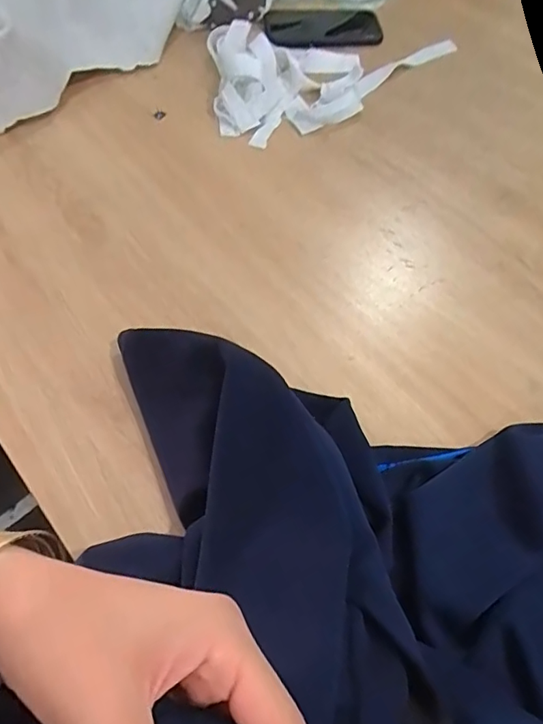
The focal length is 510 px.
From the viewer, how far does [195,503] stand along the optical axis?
1.090 feet

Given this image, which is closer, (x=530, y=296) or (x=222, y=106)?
(x=530, y=296)

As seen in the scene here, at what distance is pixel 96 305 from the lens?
0.44 metres

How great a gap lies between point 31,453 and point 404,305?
12.83 inches

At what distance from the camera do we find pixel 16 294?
0.46 m

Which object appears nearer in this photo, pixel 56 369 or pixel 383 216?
pixel 56 369

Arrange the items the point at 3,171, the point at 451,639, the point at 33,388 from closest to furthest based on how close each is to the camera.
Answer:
the point at 451,639 < the point at 33,388 < the point at 3,171

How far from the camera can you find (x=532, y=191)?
532 mm

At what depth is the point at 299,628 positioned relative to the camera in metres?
0.26

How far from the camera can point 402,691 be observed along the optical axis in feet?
0.82

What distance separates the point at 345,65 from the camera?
62.1cm

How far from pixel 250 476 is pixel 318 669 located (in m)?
0.12

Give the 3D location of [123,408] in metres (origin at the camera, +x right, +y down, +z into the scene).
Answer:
(-0.116, 0.037, 0.403)

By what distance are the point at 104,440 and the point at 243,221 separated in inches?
9.81

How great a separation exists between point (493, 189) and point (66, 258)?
431mm

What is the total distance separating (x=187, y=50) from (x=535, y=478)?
24.72 inches

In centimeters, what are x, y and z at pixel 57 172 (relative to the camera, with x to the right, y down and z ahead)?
(-22.5, -20.0, 54.1)

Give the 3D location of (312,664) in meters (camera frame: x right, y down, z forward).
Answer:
(0.020, 0.149, 0.254)

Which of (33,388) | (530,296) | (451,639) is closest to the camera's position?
(451,639)

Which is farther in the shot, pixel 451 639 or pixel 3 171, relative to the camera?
pixel 3 171

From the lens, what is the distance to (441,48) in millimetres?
659

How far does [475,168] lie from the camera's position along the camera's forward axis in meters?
0.55

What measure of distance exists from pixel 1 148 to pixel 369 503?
540 millimetres
